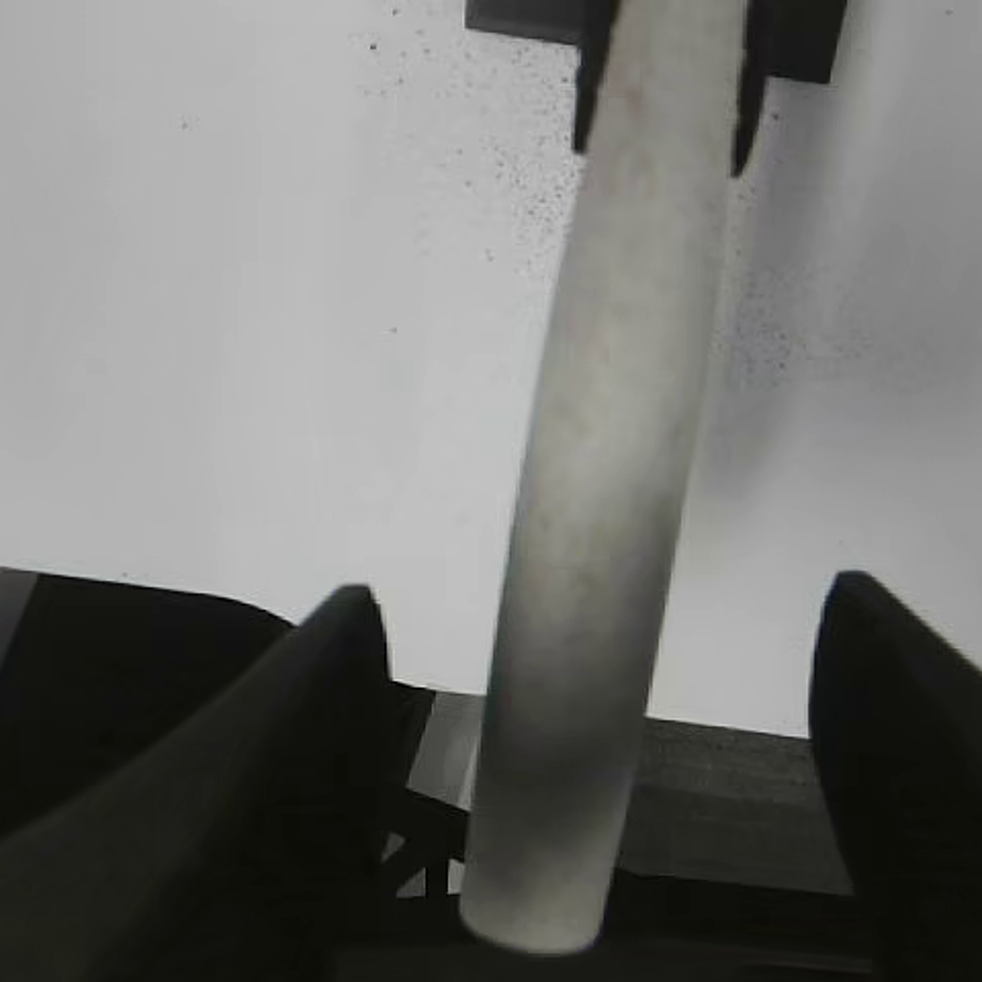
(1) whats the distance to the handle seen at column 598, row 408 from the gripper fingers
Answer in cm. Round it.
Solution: 4
